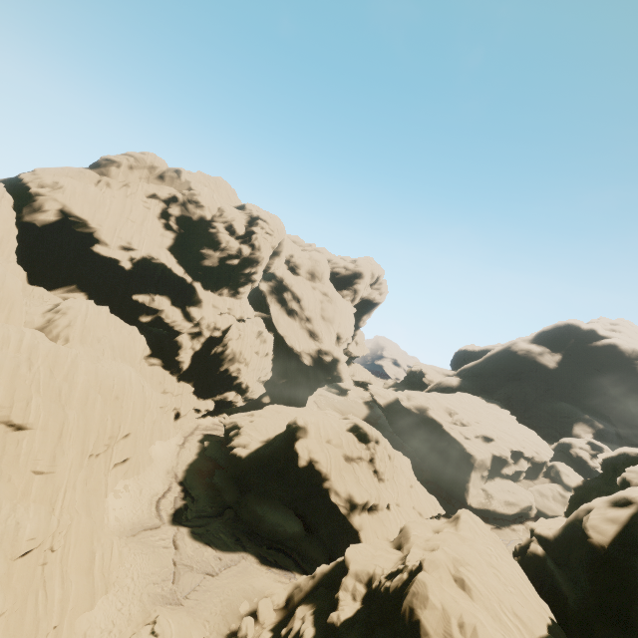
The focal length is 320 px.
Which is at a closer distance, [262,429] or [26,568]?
[26,568]

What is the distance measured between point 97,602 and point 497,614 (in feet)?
77.1

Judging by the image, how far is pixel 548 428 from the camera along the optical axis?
73500mm

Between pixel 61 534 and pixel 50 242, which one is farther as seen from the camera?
pixel 50 242

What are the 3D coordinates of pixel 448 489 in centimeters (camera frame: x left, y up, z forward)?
(-2174, -2879, 5372)

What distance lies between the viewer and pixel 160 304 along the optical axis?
1954 inches

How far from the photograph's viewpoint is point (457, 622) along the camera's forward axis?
1512 centimetres

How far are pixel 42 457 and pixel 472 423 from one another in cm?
6644

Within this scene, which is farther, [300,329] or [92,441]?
[300,329]

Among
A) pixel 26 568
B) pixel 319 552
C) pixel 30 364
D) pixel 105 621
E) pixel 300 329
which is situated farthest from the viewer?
pixel 300 329

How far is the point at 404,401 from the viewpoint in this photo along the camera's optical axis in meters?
70.4

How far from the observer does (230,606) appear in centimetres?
2289

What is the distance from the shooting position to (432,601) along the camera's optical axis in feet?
52.0

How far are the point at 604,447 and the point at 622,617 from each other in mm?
60127

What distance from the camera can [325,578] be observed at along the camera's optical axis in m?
23.1

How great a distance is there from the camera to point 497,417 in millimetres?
71375

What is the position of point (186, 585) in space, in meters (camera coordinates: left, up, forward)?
(9.81, -19.80, 23.69)

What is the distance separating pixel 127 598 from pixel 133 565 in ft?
8.57

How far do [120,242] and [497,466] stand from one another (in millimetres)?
72425

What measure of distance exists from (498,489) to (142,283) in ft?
219

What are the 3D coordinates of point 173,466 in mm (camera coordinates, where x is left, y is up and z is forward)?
(17264, -17501, 37969)

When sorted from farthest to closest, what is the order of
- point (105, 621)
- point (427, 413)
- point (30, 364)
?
point (427, 413), point (30, 364), point (105, 621)

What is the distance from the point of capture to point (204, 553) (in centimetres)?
2700
